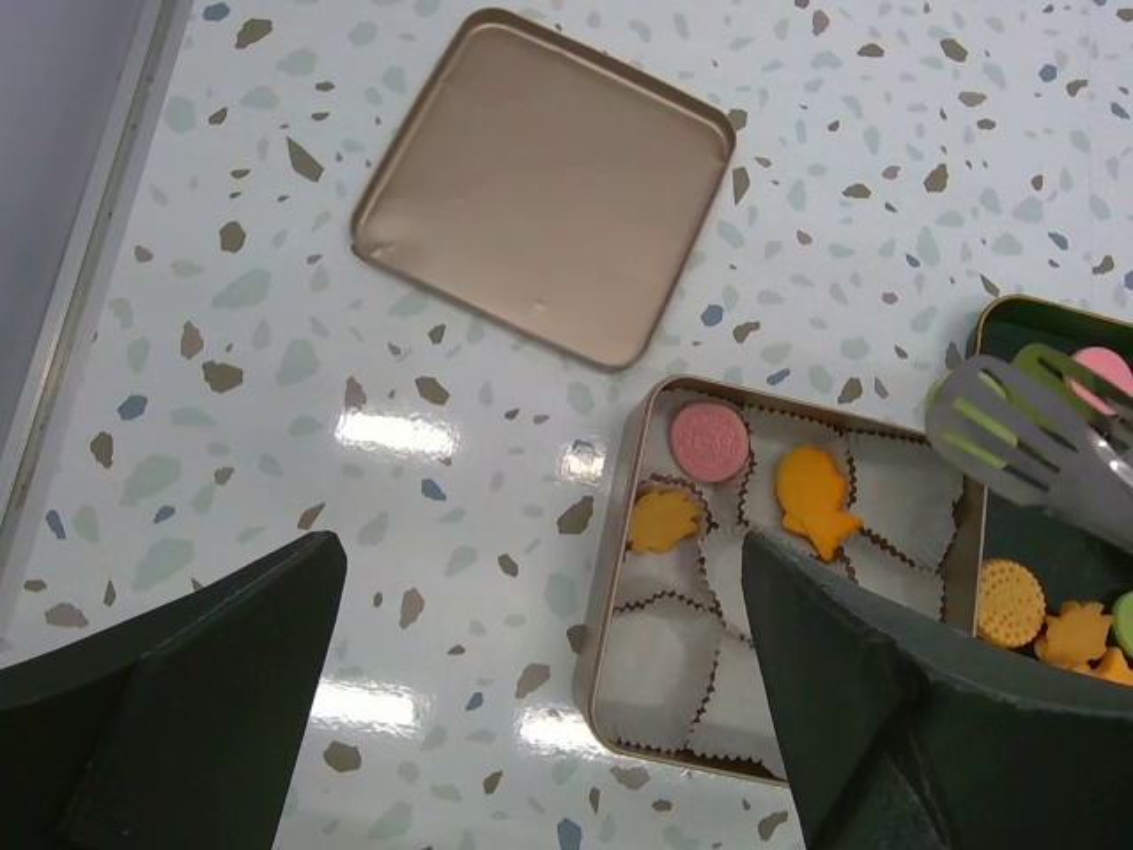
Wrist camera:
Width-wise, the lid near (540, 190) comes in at 18.8 centimeters.
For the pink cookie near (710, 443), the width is 4.1 centimeters.
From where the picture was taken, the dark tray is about 40.7 centimeters away.
